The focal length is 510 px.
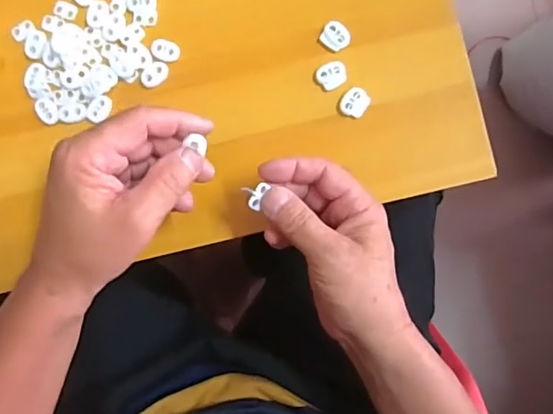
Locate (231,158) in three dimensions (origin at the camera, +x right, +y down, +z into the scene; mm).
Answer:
(-36, -38, 400)

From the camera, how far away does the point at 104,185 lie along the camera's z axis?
29.7 cm

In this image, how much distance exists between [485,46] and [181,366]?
71.6 centimetres

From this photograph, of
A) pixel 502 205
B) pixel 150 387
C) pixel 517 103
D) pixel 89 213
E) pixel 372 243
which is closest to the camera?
pixel 89 213

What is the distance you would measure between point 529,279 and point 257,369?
0.63m

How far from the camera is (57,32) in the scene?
40.2 centimetres

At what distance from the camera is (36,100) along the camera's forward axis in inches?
16.05

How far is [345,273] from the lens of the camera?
0.31m

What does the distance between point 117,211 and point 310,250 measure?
118 mm

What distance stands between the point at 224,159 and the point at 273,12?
0.12 meters

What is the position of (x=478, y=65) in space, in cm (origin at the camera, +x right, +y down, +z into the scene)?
(34.7, -24.4, 86.3)

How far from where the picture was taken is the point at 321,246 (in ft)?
1.03

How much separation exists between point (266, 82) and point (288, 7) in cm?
6.1

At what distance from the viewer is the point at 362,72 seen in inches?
15.05

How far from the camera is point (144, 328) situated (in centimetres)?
54.7

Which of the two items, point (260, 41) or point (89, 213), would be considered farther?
point (260, 41)

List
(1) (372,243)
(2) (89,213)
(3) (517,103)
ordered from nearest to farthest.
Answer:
(2) (89,213)
(1) (372,243)
(3) (517,103)

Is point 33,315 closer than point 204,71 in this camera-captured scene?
Yes

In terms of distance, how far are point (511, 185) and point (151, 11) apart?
727mm

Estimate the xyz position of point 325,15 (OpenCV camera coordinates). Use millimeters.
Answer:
(38, -149, 392)

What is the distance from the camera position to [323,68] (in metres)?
0.39

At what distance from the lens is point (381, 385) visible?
0.33m

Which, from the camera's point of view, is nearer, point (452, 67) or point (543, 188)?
point (452, 67)
